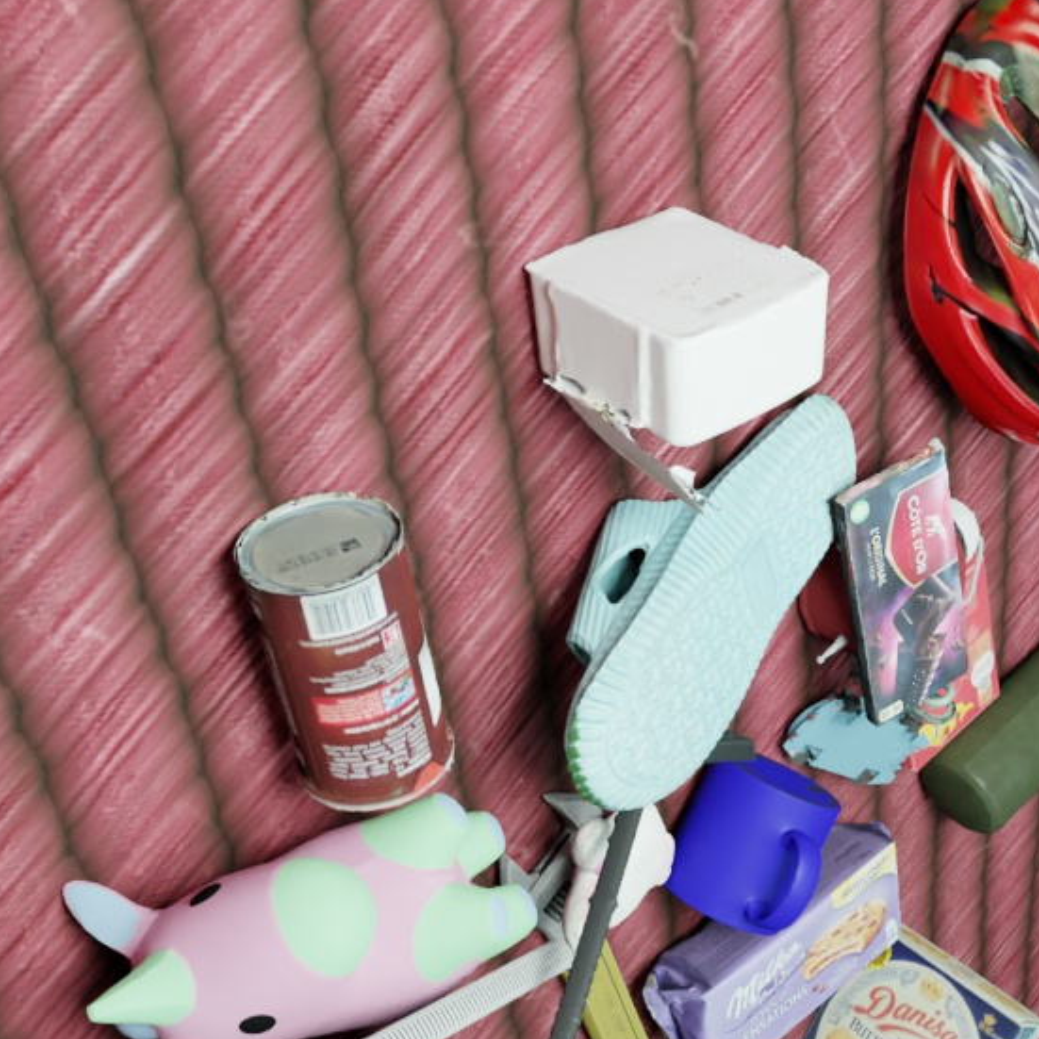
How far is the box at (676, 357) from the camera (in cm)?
77.8
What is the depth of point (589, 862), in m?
0.92
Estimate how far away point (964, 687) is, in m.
1.11
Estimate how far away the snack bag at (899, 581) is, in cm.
96.6
